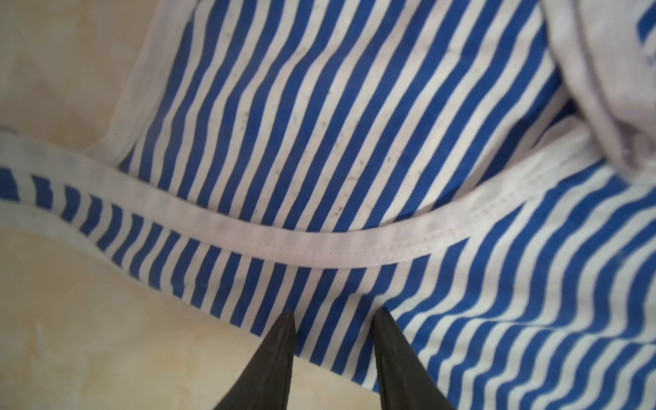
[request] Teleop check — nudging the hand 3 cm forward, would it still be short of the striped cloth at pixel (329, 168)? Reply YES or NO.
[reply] NO
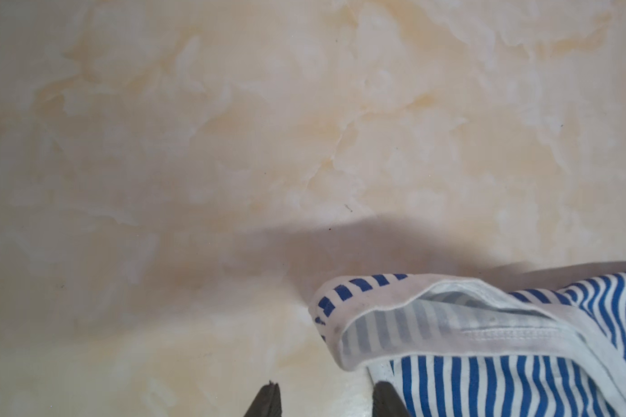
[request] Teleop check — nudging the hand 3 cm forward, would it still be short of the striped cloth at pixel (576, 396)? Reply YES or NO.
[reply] YES
